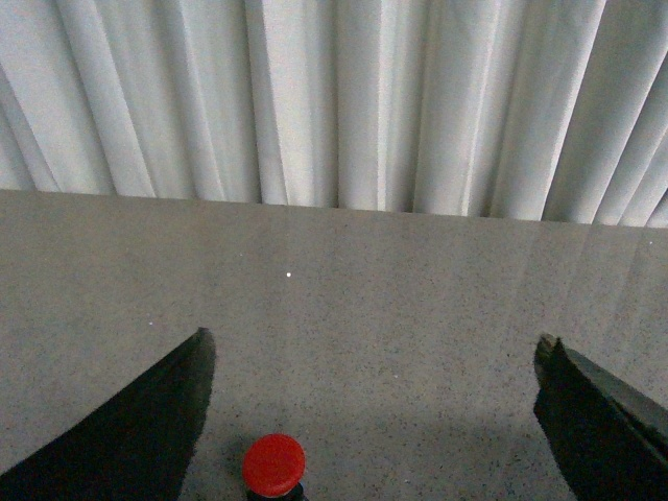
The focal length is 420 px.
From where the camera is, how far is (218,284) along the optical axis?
541 mm

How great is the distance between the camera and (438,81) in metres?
0.592

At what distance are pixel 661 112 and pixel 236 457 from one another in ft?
2.223

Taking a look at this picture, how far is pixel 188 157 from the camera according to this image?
0.705 metres

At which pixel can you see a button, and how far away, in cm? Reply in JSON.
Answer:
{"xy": [273, 463], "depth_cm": 25.0}

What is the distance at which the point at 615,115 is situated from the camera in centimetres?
57.4

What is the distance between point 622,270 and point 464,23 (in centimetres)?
39.5

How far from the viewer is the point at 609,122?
582mm

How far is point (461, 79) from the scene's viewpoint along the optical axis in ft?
1.895

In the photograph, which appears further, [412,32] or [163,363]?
[412,32]

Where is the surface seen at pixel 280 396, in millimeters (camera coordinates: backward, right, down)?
(-389, -50, 130)

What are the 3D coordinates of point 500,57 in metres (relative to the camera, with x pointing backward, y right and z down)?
(-0.578, 0.234, -0.278)

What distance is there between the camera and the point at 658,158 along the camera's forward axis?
1.999 feet

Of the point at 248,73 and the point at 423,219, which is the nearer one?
the point at 248,73

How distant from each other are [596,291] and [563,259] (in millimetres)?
79

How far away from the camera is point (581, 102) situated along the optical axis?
589mm

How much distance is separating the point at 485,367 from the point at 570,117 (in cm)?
39.9

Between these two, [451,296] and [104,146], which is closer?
[451,296]
